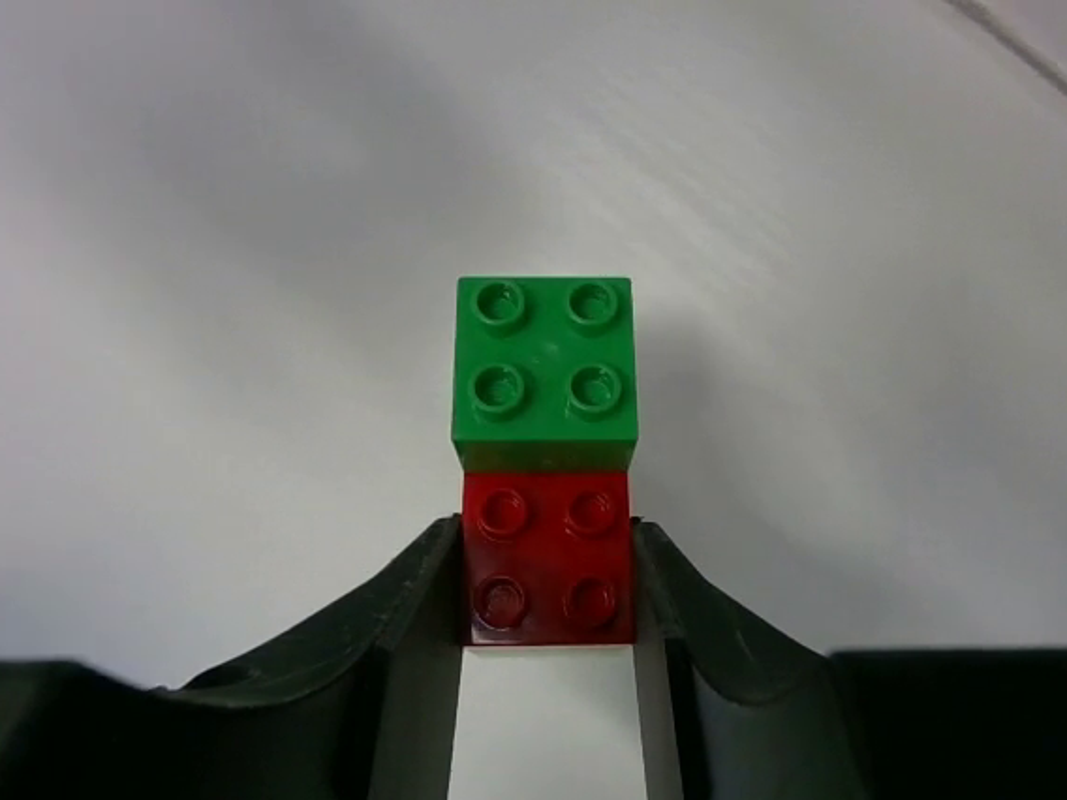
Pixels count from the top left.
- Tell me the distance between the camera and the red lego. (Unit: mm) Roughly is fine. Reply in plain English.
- That's 137 mm.
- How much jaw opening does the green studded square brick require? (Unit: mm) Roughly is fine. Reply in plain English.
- Something like 31 mm.
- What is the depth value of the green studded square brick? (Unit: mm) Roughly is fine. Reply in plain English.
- The camera is 130 mm from the green studded square brick.
